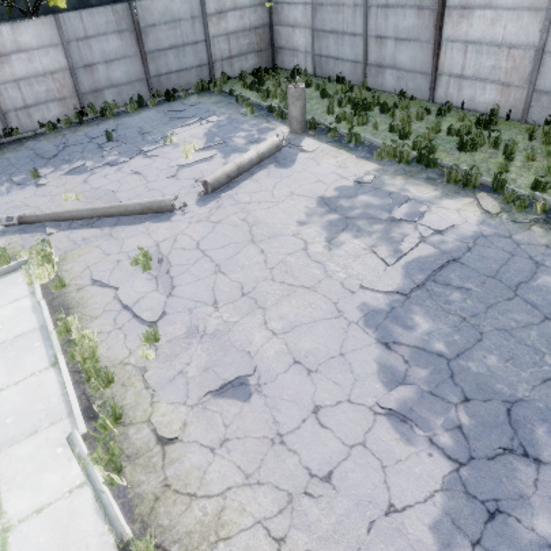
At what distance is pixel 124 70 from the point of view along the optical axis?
15949mm

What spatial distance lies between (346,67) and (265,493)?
15.6m

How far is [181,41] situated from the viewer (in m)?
16.6

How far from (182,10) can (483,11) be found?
10.8 m

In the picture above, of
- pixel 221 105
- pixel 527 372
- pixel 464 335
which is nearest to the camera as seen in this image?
pixel 527 372

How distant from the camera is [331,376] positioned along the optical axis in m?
6.02

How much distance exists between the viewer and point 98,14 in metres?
14.5

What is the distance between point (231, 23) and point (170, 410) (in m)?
17.3

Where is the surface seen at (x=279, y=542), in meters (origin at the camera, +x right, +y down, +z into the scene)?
(0.00, 2.52, 4.55)

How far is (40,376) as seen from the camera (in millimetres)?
6139

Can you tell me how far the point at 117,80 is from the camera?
52.5 ft

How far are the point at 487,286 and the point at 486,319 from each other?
29.8 inches

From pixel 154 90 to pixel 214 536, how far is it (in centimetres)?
1672

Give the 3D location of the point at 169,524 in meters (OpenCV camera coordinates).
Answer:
(-1.11, 2.49, 4.66)

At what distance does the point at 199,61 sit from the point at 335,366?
52.2 feet

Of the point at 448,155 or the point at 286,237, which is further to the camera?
the point at 448,155

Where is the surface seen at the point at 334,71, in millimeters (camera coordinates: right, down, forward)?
(2283, -8196, 16909)

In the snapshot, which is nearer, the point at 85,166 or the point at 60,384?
the point at 60,384

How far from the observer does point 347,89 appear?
50.9ft

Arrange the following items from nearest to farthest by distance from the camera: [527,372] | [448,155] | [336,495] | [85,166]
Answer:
1. [336,495]
2. [527,372]
3. [448,155]
4. [85,166]

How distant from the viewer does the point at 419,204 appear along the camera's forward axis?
9.20 metres

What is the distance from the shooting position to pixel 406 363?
614 cm
